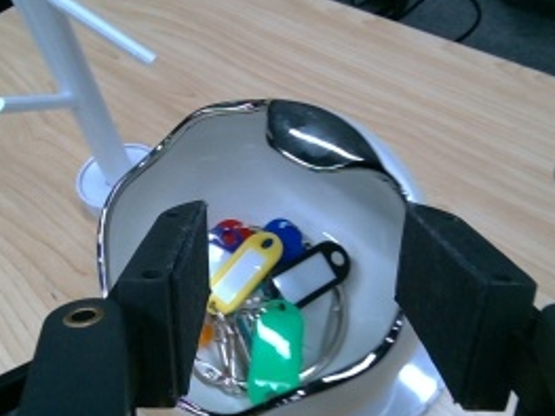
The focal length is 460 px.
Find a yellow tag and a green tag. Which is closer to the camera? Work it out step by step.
Yellow tag: at (243, 269), depth ~ 21.3 cm
Green tag: at (275, 349), depth ~ 18.9 cm
Compare the depths: 18.9 < 21.3
Answer: green tag
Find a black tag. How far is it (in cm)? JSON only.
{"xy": [309, 277], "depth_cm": 21.2}
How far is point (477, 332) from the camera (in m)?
0.075
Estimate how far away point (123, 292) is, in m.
0.074
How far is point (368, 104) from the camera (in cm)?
34.3
